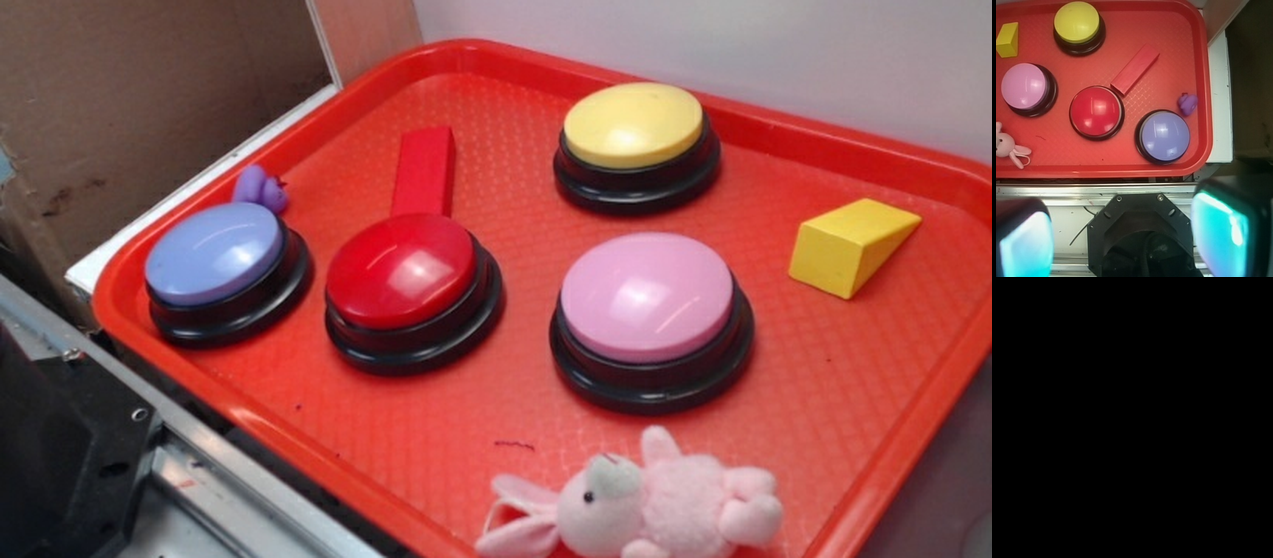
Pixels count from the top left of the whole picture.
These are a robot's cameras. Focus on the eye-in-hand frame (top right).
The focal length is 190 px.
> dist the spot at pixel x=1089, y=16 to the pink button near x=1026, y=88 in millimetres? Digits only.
146
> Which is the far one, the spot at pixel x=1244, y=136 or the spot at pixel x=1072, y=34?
spot at pixel x=1244, y=136
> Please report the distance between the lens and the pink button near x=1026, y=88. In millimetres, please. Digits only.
266
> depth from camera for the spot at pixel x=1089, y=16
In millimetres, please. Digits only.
283
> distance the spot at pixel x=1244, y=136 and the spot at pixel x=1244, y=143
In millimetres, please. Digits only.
11
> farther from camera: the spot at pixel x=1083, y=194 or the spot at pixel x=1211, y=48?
spot at pixel x=1211, y=48
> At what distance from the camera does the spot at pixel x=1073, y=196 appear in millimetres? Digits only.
282
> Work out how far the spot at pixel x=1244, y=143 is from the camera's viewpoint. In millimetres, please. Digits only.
329
